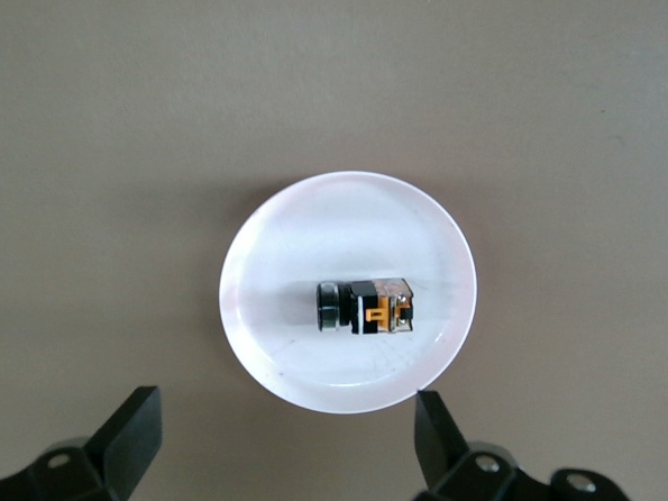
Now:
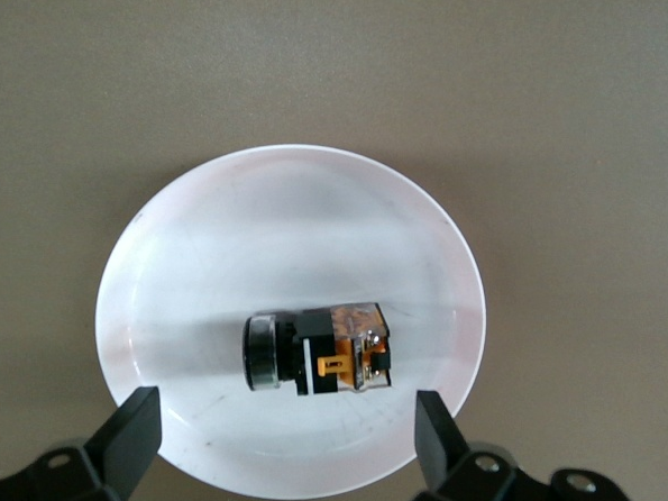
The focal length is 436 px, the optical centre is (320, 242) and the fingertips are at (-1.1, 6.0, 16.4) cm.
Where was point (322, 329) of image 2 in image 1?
[369, 291]
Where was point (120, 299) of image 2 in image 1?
[233, 269]
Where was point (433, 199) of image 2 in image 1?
[444, 209]
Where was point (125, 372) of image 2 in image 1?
[232, 317]
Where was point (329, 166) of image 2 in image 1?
[376, 186]
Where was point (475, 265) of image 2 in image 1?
[470, 255]
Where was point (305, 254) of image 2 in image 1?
[357, 243]
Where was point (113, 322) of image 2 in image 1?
[229, 284]
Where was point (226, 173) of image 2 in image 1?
[309, 189]
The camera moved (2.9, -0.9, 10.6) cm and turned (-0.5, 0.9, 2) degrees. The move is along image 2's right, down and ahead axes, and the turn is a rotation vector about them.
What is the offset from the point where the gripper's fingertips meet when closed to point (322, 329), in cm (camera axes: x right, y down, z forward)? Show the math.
Same point in image 1: (369, 291)
Lens distortion: small
Without the rotation = (369, 291) rotated by (0.5, -0.9, -2) degrees = (364, 285)
Parallax in y = 285 − 329 = -44 px
Pixels from centre = 285 − 242 = 43 px
Depth = (focal length × move down − pixels from centre × move ahead) ÷ parallax = (436 × (-0.9) − 43 × 10.6) ÷ (-44) = (-392.4 − 455.8) ÷ (-44) = -848.2 ÷ (-44) = 19.3 cm
Right of the camera = (x − centre x) × depth ÷ focal length = (322 − 320) × 19.3 ÷ 436 = 0.1 cm
Down from the camera = (y − centre y) × depth ÷ focal length = (329 − 242) × 19.3 ÷ 436 = 3.9 cm
Offset = (right, down, depth) − fingertips = (0.1, 3.9, 19.3) − (-1.1, 6.0, 16.4) = (1.2, -2.1, 2.9) cm
Between the fingers? no
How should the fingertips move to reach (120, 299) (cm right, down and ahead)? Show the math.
Same point in image 1: (233, 269)
Lens distortion: small
Without the rotation = (233, 269) rotated by (0.5, -0.9, -2) degrees = (227, 268)
Parallax in x = 227 − 120 = 107 px
Pixels from centre = 227 − 320 = -93 px
Depth = (focal length × move right − pixels from centre × move ahead) ÷ parallax = (436 × 2.9 − (-93) × 10.6) ÷ 107 = (1264.4 − (-985.8)) ÷ 107 = 2250.2 ÷ 107 = 21.0 cm
Right of the camera = (x − centre x) × depth ÷ focal length = (120 − 320) × 21.0 ÷ 436 = -9.6 cm
Down from the camera = (y − centre y) × depth ÷ focal length = (299 − 242) × 21.0 ÷ 436 = 2.7 cm
Offset = (right, down, depth) − fingertips = (-9.6, 2.7, 21.0) − (-1.1, 6.0, 16.4) = (-8.5, -3.3, 4.6) cm
Between the fingers? no
